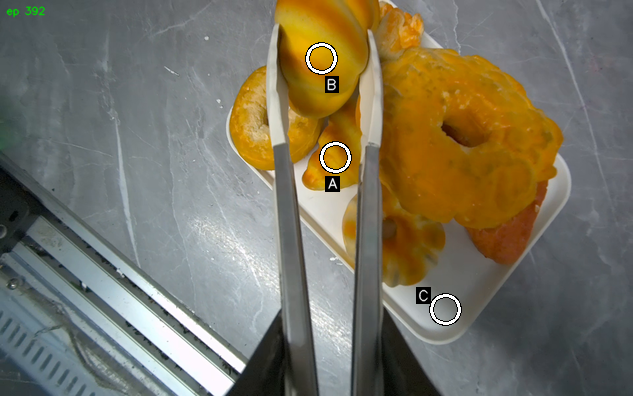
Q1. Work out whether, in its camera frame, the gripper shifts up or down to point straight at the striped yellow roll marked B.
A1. up

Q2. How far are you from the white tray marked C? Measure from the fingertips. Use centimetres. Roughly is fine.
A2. about 18 centimeters

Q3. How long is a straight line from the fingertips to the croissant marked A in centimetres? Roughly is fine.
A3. about 13 centimeters

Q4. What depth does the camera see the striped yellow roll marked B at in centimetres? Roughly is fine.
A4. about 12 centimeters

